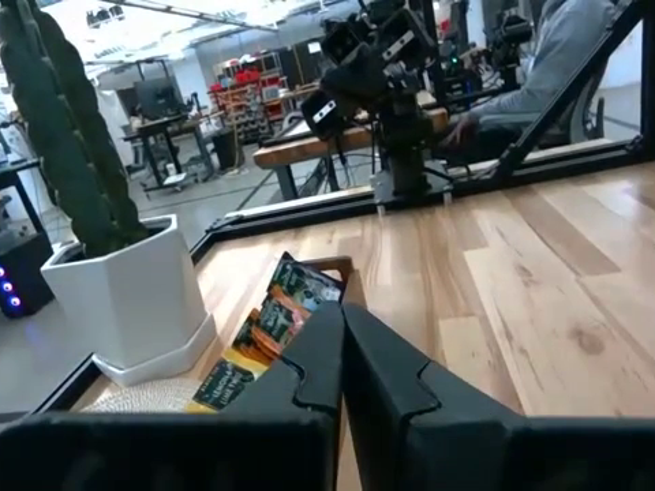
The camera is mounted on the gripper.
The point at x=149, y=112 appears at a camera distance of 4.92 meters.
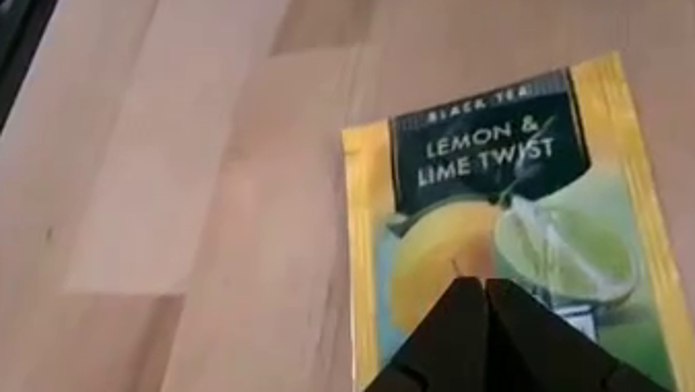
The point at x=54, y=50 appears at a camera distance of 0.25 meters.
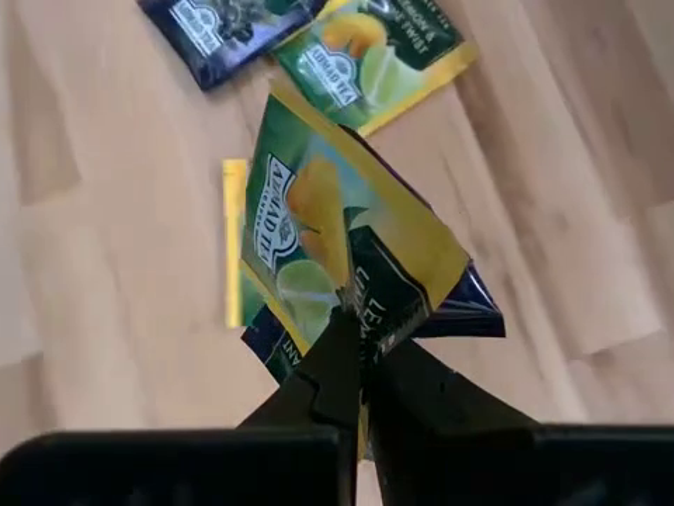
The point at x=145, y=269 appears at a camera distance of 0.21 meters.
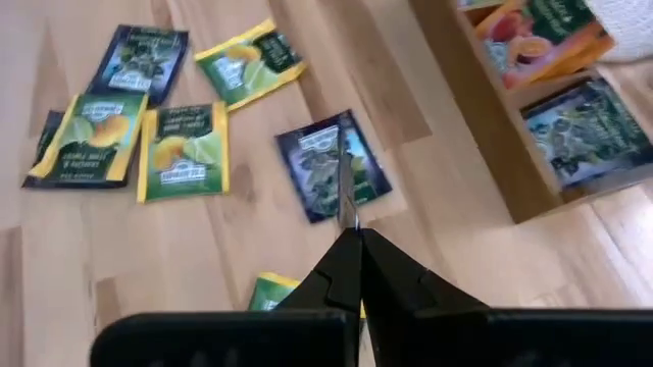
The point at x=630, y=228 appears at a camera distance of 0.24 meters.
